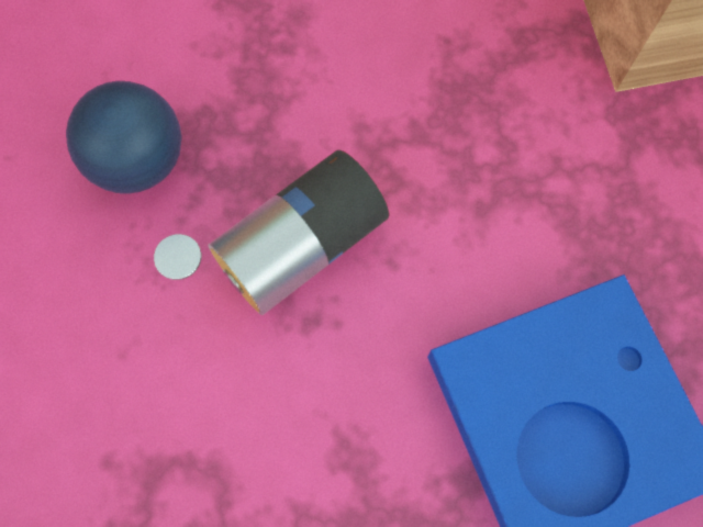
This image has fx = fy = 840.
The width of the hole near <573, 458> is 40 mm.
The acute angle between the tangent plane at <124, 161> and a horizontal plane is 52 degrees.
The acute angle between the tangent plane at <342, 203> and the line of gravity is 69 degrees.
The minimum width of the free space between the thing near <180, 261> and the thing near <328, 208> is 9 mm.
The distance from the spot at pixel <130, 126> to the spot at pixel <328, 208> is 77 mm.
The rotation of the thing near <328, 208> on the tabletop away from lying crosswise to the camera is 39 degrees.
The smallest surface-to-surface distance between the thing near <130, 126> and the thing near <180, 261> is 20 mm.
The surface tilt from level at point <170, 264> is 0 degrees.
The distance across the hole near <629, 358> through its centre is 9 mm.
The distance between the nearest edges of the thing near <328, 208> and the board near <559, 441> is 49 mm.
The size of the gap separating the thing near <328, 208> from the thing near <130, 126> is 33 mm.
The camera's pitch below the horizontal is 72 degrees.
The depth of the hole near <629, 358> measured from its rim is 3 mm.
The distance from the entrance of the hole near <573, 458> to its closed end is 6 mm.
